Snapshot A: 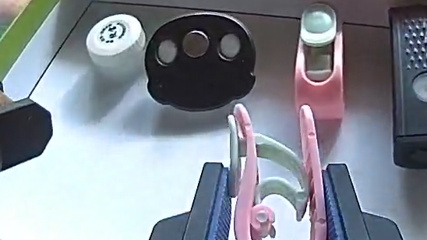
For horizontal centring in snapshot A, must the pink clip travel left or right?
Left

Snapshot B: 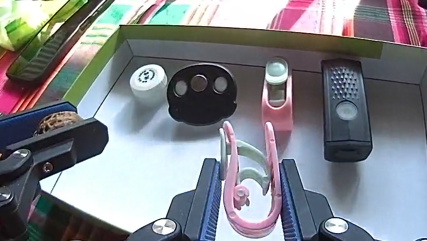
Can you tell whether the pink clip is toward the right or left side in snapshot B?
Right

